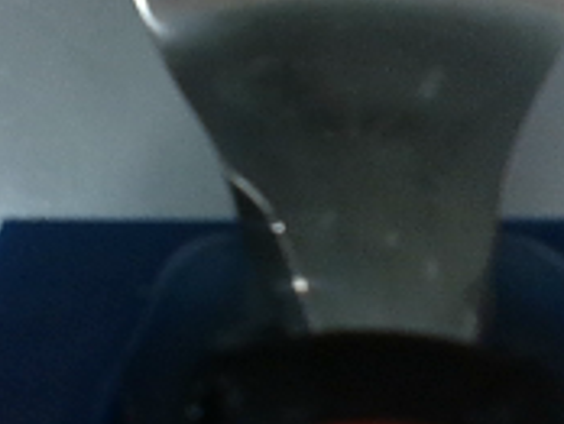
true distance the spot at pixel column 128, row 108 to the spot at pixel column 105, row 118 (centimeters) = 0.3
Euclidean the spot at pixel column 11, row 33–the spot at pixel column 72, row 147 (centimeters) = 1.6
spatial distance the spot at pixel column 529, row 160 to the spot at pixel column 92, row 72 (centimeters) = 5.1
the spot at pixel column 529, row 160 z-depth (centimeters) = 11.4
